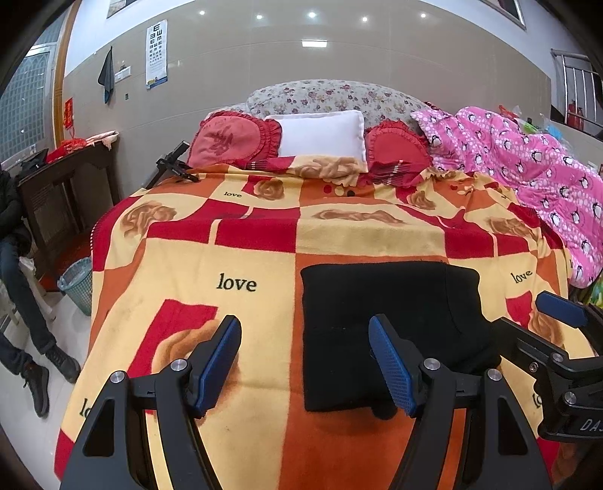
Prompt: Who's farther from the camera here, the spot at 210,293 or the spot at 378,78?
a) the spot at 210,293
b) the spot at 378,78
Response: b

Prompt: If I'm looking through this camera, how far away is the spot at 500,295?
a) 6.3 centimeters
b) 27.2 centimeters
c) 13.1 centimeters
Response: b

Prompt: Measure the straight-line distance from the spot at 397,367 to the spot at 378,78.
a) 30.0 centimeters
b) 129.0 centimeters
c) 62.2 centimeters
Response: b

